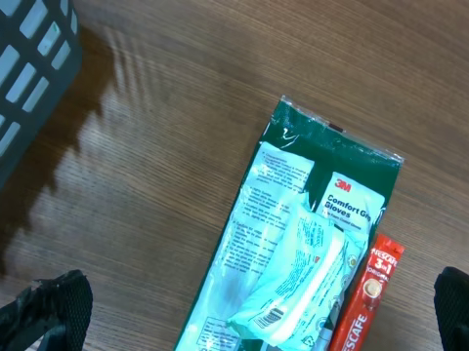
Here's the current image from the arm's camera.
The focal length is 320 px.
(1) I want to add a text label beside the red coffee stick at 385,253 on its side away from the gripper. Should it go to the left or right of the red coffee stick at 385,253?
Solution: right
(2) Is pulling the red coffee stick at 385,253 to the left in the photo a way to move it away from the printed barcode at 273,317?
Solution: no
